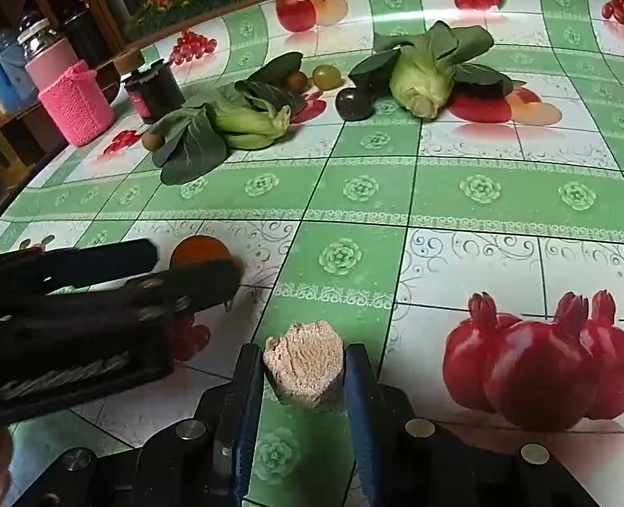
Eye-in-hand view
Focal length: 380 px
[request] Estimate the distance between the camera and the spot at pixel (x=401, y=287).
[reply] Approx. 17 centimeters.
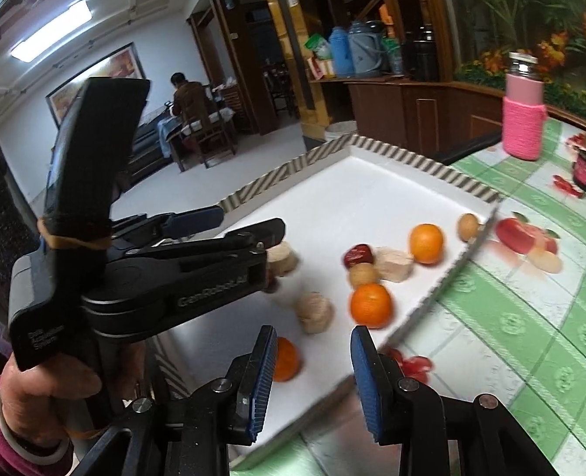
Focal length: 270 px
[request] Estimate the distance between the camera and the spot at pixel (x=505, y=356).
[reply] Approx. 13 centimeters.
